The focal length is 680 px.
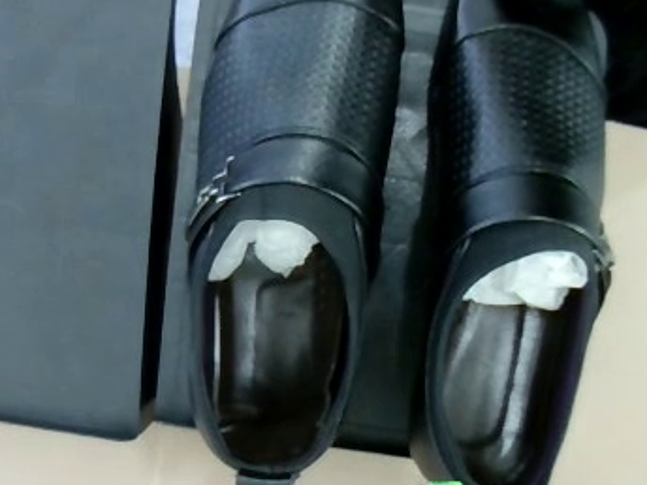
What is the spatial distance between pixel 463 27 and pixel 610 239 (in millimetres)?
211

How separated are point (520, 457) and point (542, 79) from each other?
6.59 inches

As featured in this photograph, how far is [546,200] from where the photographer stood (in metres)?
0.26

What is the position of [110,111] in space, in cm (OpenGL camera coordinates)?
(-10.6, 6.8, -33.2)

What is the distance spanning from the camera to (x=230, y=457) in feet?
0.84

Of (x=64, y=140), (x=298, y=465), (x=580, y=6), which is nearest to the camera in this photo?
(x=298, y=465)

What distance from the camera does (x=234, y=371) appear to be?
0.31m

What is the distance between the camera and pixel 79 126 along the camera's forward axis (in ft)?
1.09

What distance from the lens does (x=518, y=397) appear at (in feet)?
1.02

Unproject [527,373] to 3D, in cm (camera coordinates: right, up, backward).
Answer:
(9.8, -5.9, -31.0)

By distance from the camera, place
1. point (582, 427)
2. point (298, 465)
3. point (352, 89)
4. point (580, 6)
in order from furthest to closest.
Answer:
point (582, 427) → point (580, 6) → point (352, 89) → point (298, 465)

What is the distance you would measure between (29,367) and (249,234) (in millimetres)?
152

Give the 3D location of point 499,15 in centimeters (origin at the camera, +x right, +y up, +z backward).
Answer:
(8.2, 10.4, -29.7)

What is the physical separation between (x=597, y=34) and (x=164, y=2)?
21.9 cm

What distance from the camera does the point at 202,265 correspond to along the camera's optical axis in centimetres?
26.4

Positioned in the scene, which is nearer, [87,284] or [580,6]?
[580,6]

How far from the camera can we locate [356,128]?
27.9 centimetres

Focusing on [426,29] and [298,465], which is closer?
[298,465]

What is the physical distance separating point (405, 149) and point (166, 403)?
18.0 cm

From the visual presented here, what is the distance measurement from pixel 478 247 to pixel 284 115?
9.2cm

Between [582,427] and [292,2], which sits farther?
[582,427]

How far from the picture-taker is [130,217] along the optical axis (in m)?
0.34

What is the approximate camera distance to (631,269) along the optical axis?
437mm
